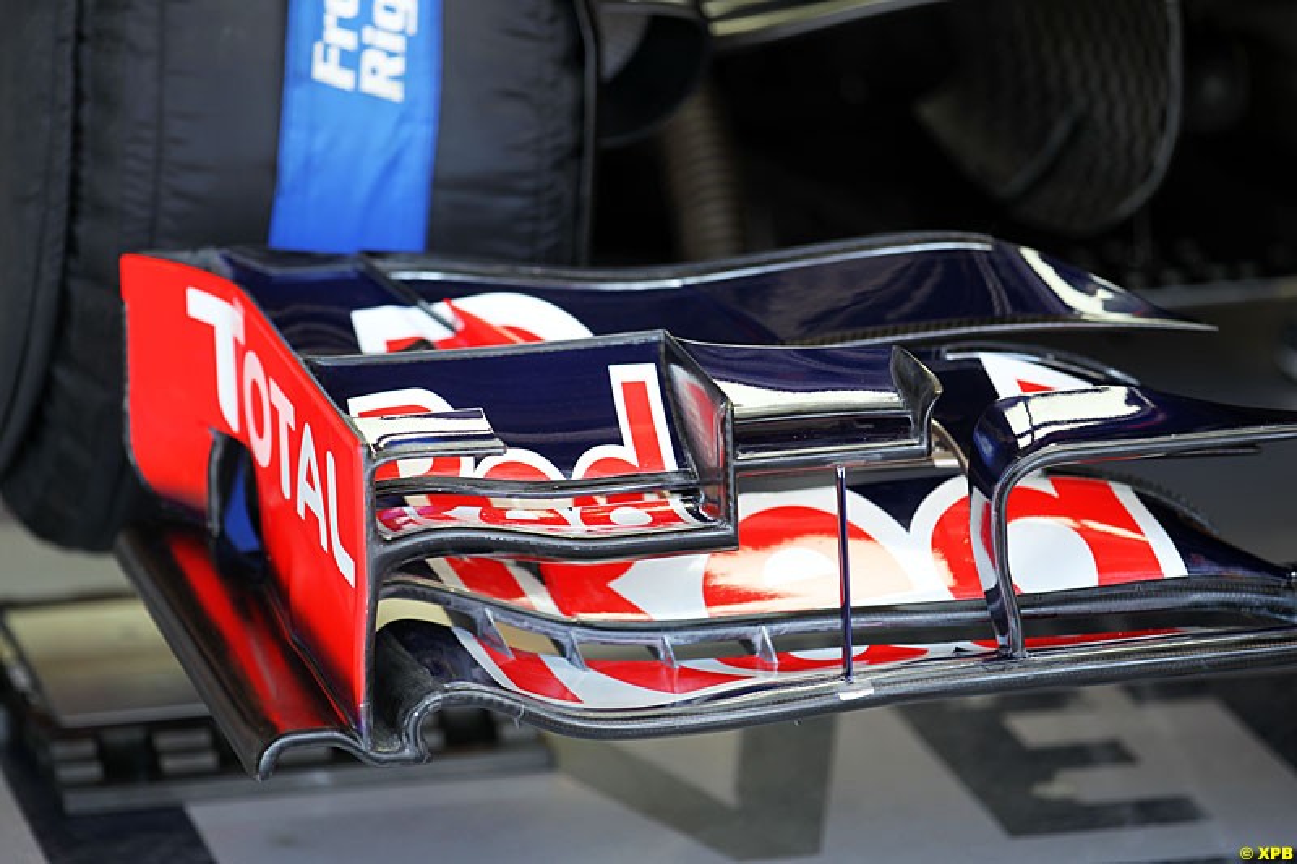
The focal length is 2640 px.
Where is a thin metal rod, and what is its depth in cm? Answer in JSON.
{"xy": [843, 576], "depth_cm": 135.4}
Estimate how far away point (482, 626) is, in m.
1.40
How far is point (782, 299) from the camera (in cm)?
158.2
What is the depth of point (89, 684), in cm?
178.7
